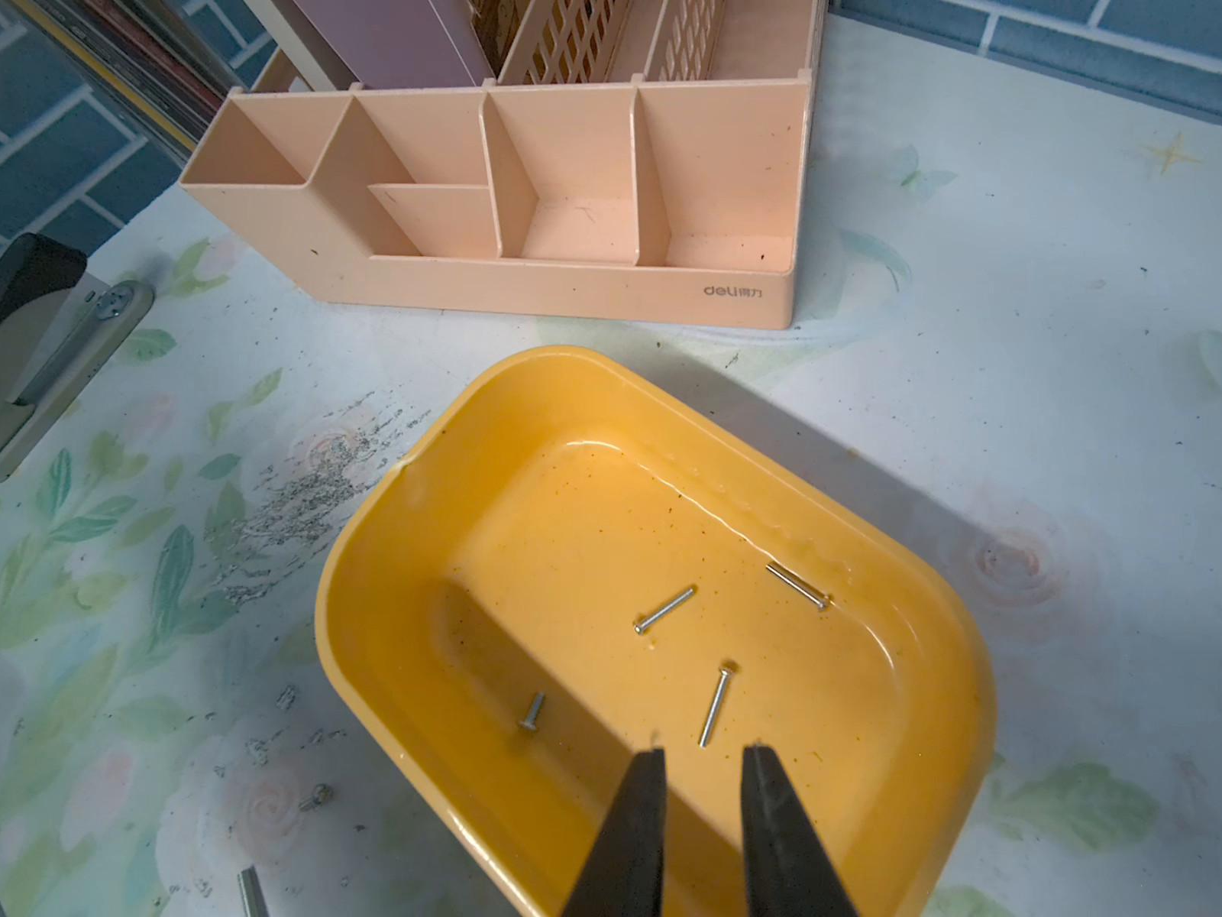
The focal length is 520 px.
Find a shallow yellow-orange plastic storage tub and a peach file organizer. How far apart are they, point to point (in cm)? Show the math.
Shallow yellow-orange plastic storage tub: pixel (573, 501), depth ≈ 28.5 cm
Peach file organizer: pixel (593, 186), depth ≈ 31.1 cm
Difference in the image plane ≈ 17.7 cm
Depth difference = 31.1 - 28.5 = 2.6 cm
Total distance = sqrt(difference in the image plane^2 + depth difference^2) = sqrt(17.7^2 + 2.6^2) = 17.9 cm
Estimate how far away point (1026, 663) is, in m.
0.233
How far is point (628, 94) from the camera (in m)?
0.263
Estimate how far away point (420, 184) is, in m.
0.292
